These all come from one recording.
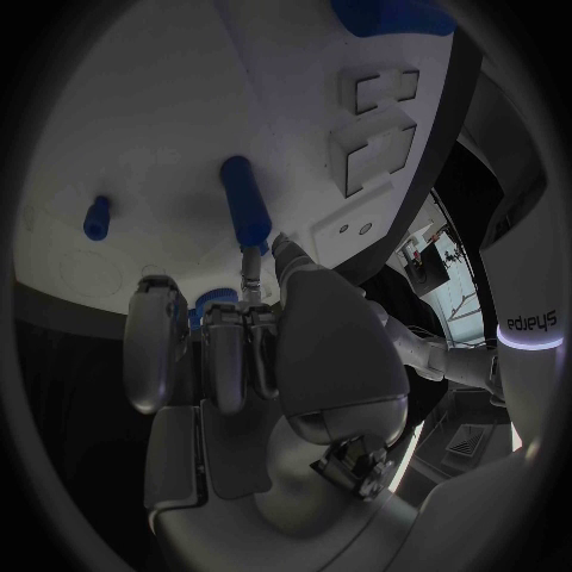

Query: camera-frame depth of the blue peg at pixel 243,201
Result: 6.4 centimeters
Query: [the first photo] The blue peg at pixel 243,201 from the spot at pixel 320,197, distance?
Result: 9.9 centimeters
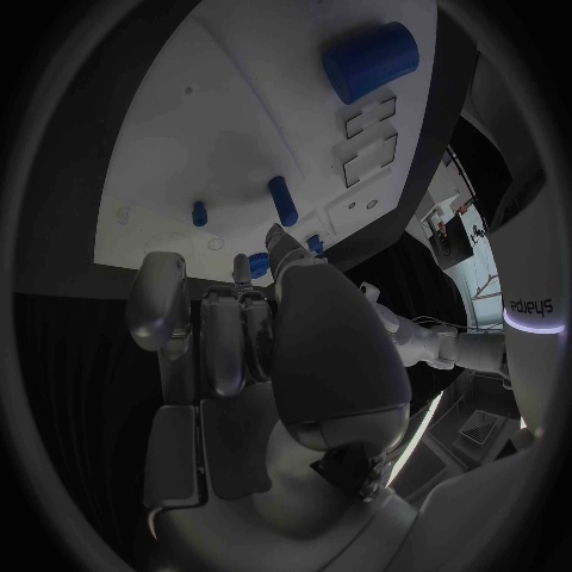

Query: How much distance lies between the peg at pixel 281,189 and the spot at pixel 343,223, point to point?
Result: 19.7 centimeters
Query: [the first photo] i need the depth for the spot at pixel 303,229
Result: 17.2 centimeters
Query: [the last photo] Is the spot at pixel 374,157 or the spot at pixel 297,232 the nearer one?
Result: the spot at pixel 374,157
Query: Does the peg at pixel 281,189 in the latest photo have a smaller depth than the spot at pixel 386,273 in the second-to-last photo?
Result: yep
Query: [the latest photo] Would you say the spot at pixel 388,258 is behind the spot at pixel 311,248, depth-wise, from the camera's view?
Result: yep
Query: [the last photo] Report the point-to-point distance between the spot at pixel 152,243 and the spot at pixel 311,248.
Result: 24.6 centimeters
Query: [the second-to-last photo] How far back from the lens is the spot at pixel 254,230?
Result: 6.4 centimeters
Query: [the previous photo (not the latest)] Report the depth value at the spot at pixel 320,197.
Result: 14.0 centimeters
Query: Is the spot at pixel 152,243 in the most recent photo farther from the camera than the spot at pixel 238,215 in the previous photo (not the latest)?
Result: yep
